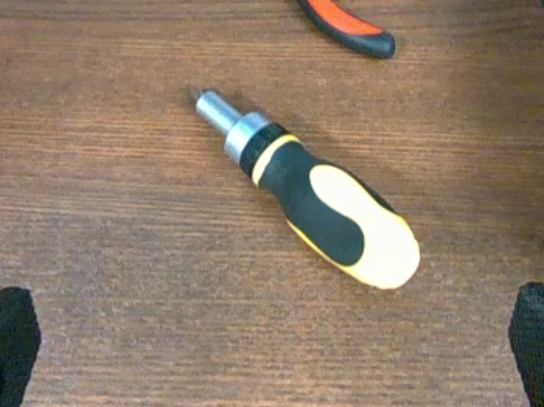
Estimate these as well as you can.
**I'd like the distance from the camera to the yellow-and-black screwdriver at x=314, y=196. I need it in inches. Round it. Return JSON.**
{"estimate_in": 7}

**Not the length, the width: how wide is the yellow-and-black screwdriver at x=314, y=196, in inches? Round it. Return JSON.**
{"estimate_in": 1}

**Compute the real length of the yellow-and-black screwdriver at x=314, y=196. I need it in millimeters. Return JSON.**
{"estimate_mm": 113}

